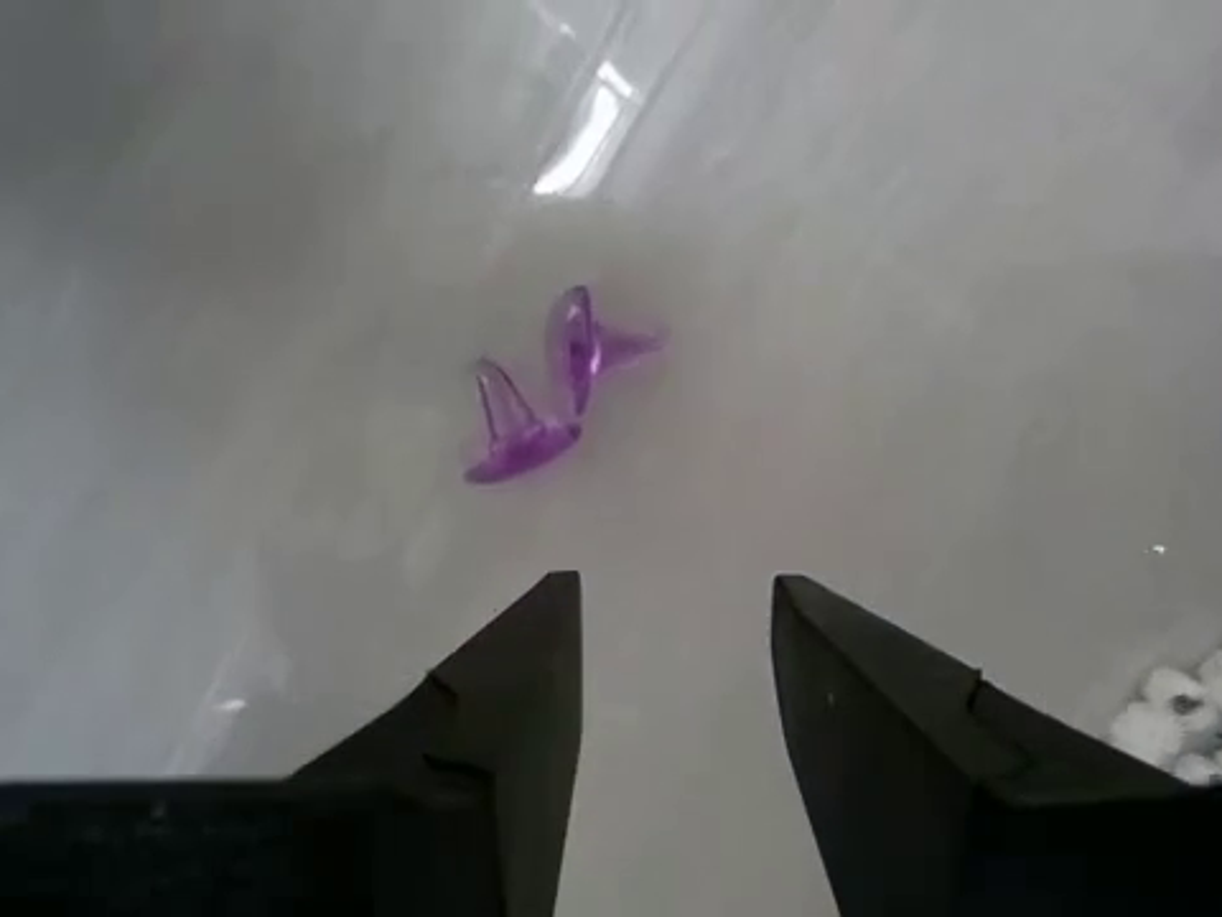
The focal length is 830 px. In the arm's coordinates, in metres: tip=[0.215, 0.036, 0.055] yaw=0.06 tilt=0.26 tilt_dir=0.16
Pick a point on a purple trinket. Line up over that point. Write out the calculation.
Purple trinket: at (528, 454)
Going straight down, the gripper lands at: (569, 456)
Gap right in the image: about -0.009 m
Gap up in the image: about 0.002 m
Image right, in the arm's axes = (cos(yaw), sin(yaw)) = (cos(0.06), sin(0.06)) = (0.998, 0.060)
Image up, in the arm's axes = (-sin(yaw), cos(yaw)) = (-0.060, 0.998)
Move = gap right * image right + gap up * image up = -0.009 * (0.998, 0.060) + 0.002 * (-0.060, 0.998) = (-0.009, 0.001) m
Goal = tip + move = (0.215, 0.036) + (-0.009, 0.001) = (0.206, 0.037) m
Length of the move = sqrt((-0.009)^2 + 0.001^2) = 0.009 m
Lined up before the move (within 0.02 m)? 0.009 < 0.02, so yes
